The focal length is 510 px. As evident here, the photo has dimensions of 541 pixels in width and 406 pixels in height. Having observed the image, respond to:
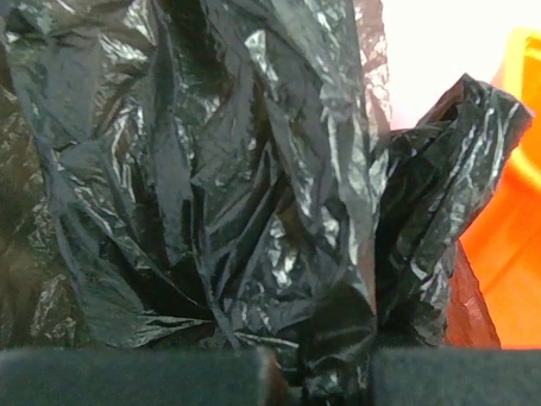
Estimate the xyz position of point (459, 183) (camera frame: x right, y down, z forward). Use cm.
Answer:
(3.0, -0.3, 7.9)

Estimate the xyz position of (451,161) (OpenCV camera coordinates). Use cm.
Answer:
(2.8, -0.7, 7.9)

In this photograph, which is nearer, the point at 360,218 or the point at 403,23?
the point at 360,218

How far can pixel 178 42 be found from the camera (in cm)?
8.8

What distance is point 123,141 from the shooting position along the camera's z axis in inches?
3.70

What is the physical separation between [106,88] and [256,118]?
29mm

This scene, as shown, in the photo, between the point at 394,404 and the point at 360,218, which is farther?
the point at 360,218

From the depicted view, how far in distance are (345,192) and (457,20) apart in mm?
696

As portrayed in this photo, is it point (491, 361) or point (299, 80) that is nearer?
point (491, 361)

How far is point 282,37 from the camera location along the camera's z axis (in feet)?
0.244

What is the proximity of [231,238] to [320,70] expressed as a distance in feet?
0.100

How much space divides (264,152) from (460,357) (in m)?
0.052

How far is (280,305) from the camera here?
80mm

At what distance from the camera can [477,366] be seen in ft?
0.108

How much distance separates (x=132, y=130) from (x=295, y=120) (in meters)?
0.033

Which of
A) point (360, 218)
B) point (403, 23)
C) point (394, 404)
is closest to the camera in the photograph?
point (394, 404)

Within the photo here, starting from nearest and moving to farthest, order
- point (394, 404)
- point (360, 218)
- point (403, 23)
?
1. point (394, 404)
2. point (360, 218)
3. point (403, 23)

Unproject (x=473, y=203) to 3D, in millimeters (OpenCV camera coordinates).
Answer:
(33, 0, 81)

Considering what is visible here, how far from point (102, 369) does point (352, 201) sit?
4.5cm

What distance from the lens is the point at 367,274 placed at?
7.3cm

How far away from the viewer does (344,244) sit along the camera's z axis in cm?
7.3

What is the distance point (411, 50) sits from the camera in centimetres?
70.6

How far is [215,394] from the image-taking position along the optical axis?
34 millimetres
